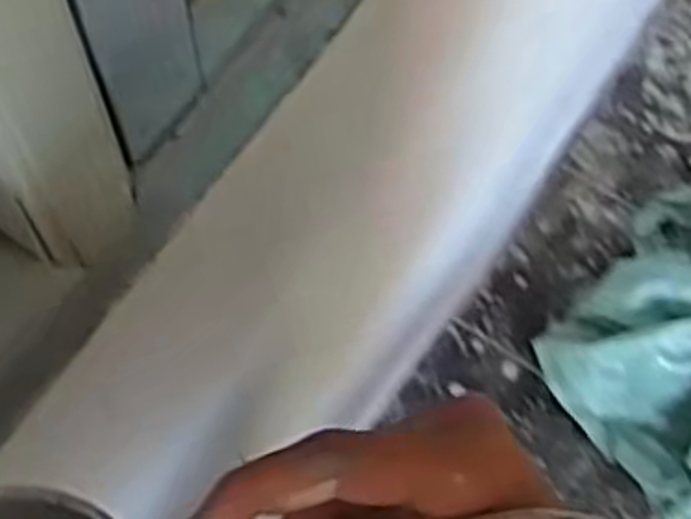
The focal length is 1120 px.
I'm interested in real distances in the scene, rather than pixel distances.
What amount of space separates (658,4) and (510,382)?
720mm

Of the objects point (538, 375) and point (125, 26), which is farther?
point (538, 375)

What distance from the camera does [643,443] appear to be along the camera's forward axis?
4.922ft

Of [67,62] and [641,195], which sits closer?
[67,62]

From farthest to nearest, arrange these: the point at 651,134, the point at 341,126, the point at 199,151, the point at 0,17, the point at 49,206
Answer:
the point at 651,134 > the point at 341,126 > the point at 199,151 > the point at 49,206 > the point at 0,17

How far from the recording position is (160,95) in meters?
0.48

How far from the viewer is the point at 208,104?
52.4 centimetres

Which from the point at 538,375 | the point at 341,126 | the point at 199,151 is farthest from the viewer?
the point at 538,375

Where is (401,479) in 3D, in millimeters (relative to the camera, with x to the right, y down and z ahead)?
(14, 57, 290)

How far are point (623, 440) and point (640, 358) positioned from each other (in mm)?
119

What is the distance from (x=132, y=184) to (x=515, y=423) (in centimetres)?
116.3

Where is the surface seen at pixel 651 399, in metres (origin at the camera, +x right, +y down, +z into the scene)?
(0.408, 0.187, 1.485)

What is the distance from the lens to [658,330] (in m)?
1.47

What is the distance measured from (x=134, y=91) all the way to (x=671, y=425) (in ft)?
3.87

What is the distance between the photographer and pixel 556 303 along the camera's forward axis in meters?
1.64

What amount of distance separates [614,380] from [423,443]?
49.58 inches

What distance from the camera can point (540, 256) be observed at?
5.483 feet

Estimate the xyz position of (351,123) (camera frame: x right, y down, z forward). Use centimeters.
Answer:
(0.4, -10.5, 86.1)

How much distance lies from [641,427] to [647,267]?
215 millimetres

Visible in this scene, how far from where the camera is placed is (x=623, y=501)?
4.967 ft

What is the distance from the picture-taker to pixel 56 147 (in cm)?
41.9

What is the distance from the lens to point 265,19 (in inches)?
20.93

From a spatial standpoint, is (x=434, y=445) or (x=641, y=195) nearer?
(x=434, y=445)
